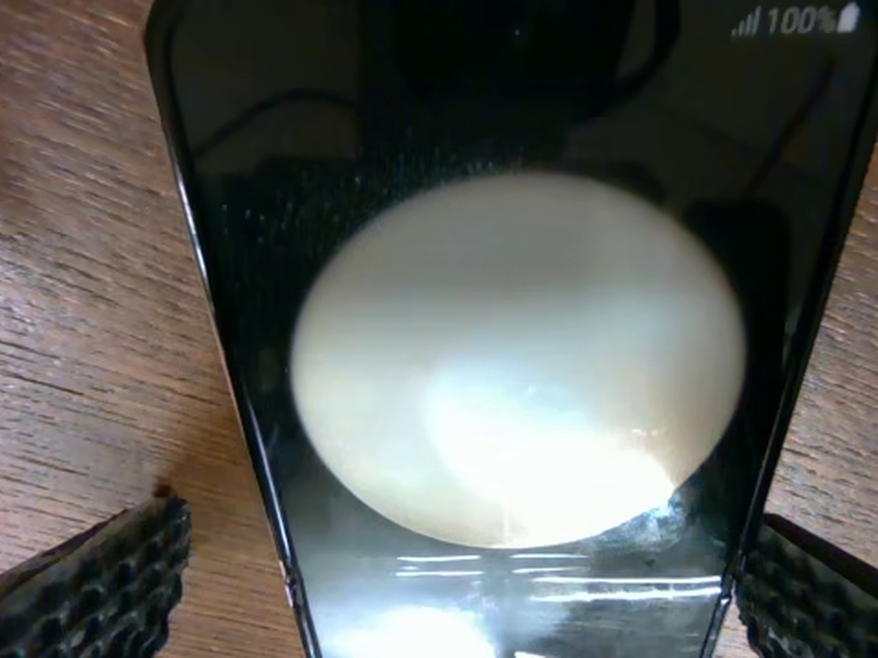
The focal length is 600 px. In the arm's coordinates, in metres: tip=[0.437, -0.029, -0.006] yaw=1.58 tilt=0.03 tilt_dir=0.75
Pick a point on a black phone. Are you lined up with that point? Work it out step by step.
Black phone: pixel (342, 103)
Where the gripper would land: (464, 540)
Gap right in the picture ≈ -0.013 m
Gap up in the picture ≈ 0.066 m
Picture right, in the arm's axes = (cos(yaw), sin(yaw)) = (cos(1.58), sin(1.58)) = (-0.009, 1.000)
Picture up, in the arm's axes = (-sin(yaw), cos(yaw)) = (-1.000, -0.009)
Move = gap right · picture right + gap up · picture up = -0.013 · (-0.009, 1.000) + 0.066 · (-1.000, -0.009) = (-0.066, -0.014) m
Target = tip + move = (0.437, -0.029) + (-0.066, -0.014) = (0.371, -0.043) m
Distance to move = √((-0.066)² + (-0.014)²) = 0.067 m
Lined up (within 0.02 m)? 0.067 ≥ 0.02, so no
